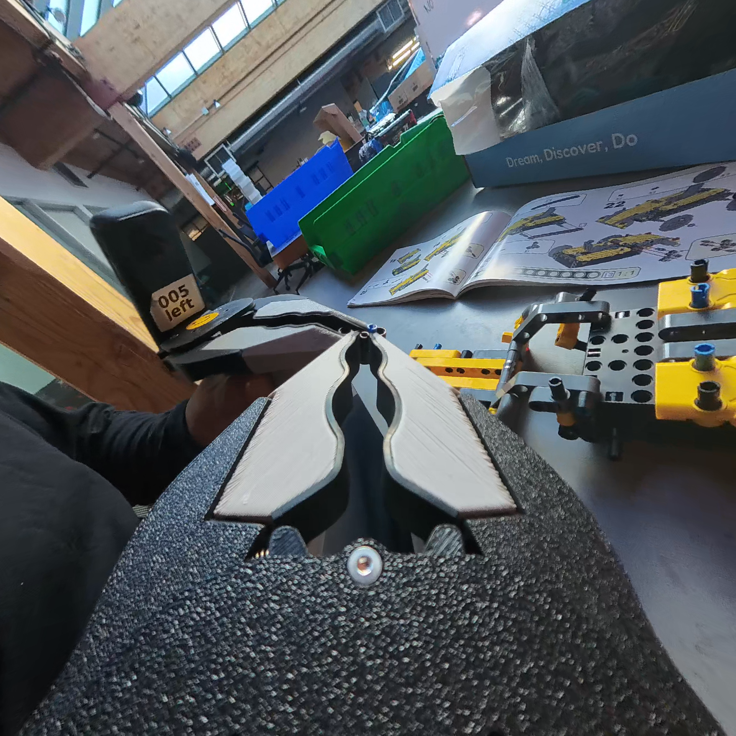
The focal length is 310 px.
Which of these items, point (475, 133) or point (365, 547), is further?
point (475, 133)

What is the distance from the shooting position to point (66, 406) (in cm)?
247.7

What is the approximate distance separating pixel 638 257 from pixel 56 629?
39.3cm

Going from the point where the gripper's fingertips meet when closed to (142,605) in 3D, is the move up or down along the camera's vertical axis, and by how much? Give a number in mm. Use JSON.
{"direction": "down", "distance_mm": 52}

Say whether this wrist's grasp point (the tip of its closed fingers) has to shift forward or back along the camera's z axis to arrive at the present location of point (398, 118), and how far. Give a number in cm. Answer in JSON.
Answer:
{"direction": "forward", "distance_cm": 62.9}

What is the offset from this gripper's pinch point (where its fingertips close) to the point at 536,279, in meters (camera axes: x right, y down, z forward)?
(0.122, -0.050, 0.071)

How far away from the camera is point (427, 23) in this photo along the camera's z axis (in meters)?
2.211

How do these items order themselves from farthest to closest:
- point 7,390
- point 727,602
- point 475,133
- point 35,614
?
point 475,133 > point 7,390 > point 35,614 > point 727,602

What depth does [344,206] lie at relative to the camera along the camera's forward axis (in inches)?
18.20

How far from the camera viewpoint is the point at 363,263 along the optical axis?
0.517 m

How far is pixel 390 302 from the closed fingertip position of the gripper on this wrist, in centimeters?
21.4

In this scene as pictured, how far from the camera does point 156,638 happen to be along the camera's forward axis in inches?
1.71

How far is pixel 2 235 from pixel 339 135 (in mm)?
1295

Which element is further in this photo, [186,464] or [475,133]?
[475,133]

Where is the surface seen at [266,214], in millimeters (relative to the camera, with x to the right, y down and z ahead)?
(-246, -372, 749)

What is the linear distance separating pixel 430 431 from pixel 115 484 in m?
0.370

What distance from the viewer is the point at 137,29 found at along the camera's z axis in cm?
370.7

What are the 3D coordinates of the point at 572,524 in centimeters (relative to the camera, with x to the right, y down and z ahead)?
(4.1, 3.1, 6.2)

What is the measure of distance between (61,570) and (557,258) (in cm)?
37.8

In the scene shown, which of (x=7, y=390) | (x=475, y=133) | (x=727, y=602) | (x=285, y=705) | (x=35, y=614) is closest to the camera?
(x=285, y=705)

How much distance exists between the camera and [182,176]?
4.245 metres

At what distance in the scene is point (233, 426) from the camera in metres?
0.084

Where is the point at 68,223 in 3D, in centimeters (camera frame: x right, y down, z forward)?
(-370.1, -179.0, 381.9)

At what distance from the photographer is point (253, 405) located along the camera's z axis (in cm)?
9.1

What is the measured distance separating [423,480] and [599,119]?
338mm

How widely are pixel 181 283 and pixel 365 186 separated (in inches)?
13.42

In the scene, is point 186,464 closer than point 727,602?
No
